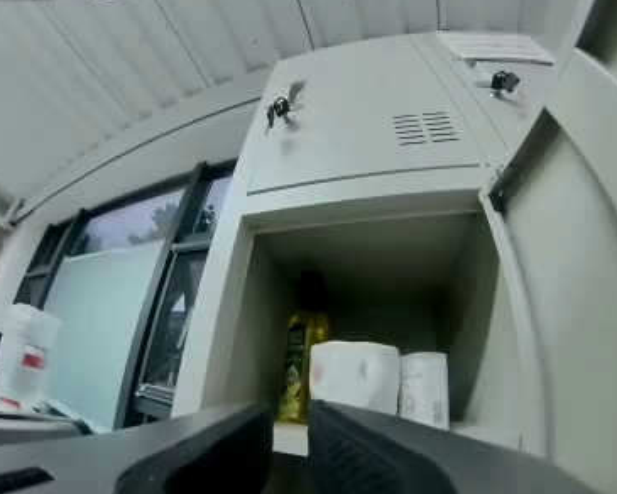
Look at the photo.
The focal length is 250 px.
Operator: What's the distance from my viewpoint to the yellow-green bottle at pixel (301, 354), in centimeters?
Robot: That's 29.9 cm.
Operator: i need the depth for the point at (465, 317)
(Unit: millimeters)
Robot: Maybe 324 mm.
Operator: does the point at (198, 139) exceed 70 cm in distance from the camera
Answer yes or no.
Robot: yes
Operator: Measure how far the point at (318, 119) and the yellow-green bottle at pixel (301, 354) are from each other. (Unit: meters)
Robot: I'd say 0.314 m.
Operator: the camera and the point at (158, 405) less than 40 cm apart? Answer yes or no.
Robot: no
